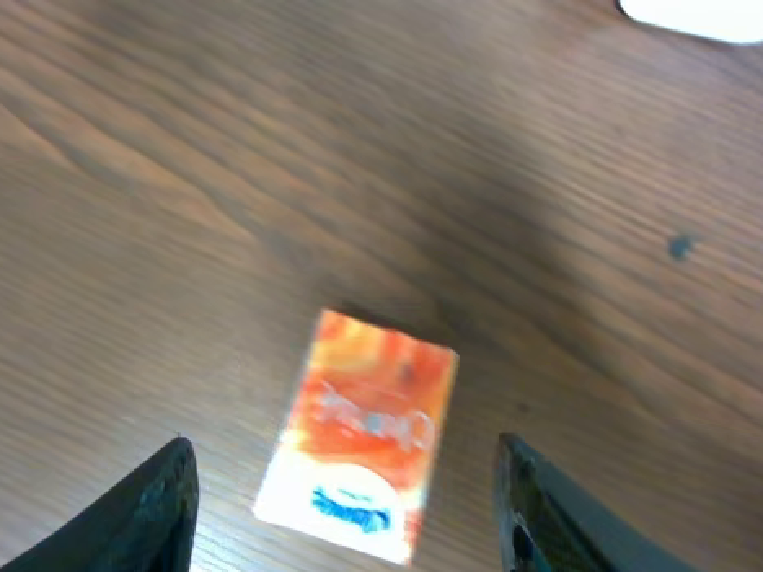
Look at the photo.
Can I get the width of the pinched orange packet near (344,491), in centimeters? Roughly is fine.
5cm wide.
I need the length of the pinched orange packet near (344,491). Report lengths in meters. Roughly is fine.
It's 0.07m long.
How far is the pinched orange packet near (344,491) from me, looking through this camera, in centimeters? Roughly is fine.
It's roughly 17cm from the lens.
